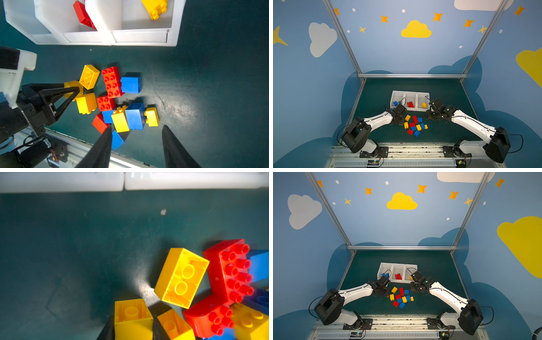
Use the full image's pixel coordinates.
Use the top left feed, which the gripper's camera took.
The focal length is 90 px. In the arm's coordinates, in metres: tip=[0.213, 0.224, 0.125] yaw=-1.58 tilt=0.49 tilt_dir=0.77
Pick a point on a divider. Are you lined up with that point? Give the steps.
Divider: pixel (101, 17)
Where the gripper would land: (153, 96)
Gap right in the image ≈ -0.069 m
Gap up in the image ≈ 0.131 m
Image right, in the arm's axes = (cos(yaw), sin(yaw)) = (cos(-1.58), sin(-1.58)) = (-0.009, -1.000)
Image up, in the arm's axes = (-sin(yaw), cos(yaw)) = (1.000, -0.009)
Move = gap right × image right + gap up × image up = -0.069 × (-0.009, -1.000) + 0.131 × (1.000, -0.009) = (0.132, 0.068) m
Target = tip + move = (0.213, 0.224) + (0.132, 0.068) = (0.345, 0.292) m
Distance to move = √(0.132² + 0.068²) = 0.148 m
Lined up (within 0.02 m)? 0.148 ≥ 0.02, so no
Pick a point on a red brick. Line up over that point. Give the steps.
Red brick: pixel (81, 13)
Where the gripper would land: (153, 96)
Gap right in the image ≈ -0.145 m
Gap up in the image ≈ 0.164 m
Image right, in the arm's axes = (cos(yaw), sin(yaw)) = (cos(-1.58), sin(-1.58)) = (-0.009, -1.000)
Image up, in the arm's axes = (-sin(yaw), cos(yaw)) = (1.000, -0.009)
Move = gap right × image right + gap up × image up = -0.145 × (-0.009, -1.000) + 0.164 × (1.000, -0.009) = (0.165, 0.144) m
Target = tip + move = (0.213, 0.224) + (0.165, 0.144) = (0.378, 0.368) m
Distance to move = √(0.165² + 0.144²) = 0.219 m
Lined up before moving (within 0.02 m)? 0.219 ≥ 0.02, so no
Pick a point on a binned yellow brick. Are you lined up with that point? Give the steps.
Binned yellow brick: pixel (155, 7)
Where the gripper would land: (153, 96)
Gap right in the image ≈ 0.007 m
Gap up in the image ≈ 0.148 m
Image right, in the arm's axes = (cos(yaw), sin(yaw)) = (cos(-1.58), sin(-1.58)) = (-0.009, -1.000)
Image up, in the arm's axes = (-sin(yaw), cos(yaw)) = (1.000, -0.009)
Move = gap right × image right + gap up × image up = 0.007 × (-0.009, -1.000) + 0.148 × (1.000, -0.009) = (0.148, -0.008) m
Target = tip + move = (0.213, 0.224) + (0.148, -0.008) = (0.361, 0.216) m
Distance to move = √(0.148² + (-0.008)²) = 0.148 m
Lined up (within 0.02 m)? 0.148 ≥ 0.02, so no
